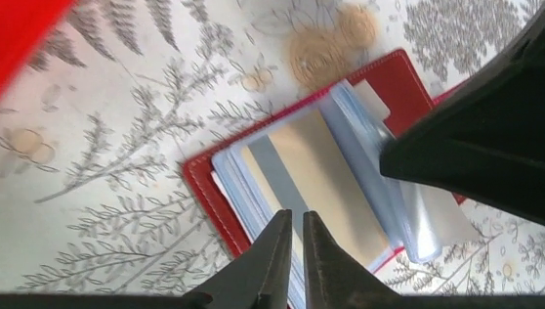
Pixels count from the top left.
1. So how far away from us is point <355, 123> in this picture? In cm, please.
18.2 cm
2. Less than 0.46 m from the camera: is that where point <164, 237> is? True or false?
true
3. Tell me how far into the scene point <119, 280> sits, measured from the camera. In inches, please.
7.0 in
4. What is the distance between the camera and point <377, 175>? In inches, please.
7.6 in
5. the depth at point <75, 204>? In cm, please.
17.8 cm
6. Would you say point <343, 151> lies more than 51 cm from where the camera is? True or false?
false
